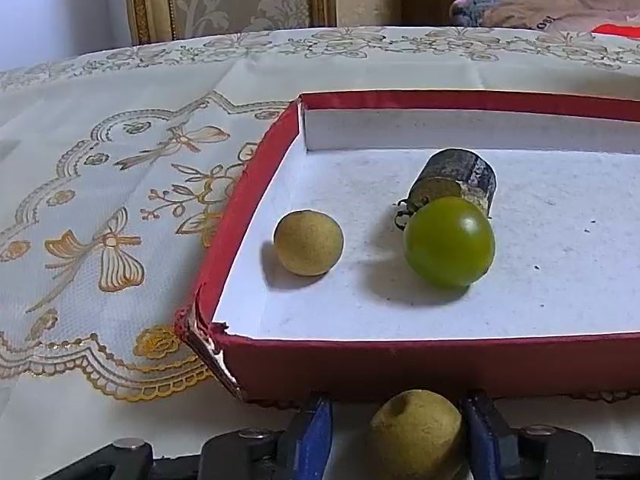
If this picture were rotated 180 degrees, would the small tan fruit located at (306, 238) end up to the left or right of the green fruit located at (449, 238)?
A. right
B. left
A.
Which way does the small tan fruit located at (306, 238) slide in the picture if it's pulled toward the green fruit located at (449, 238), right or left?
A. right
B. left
A.
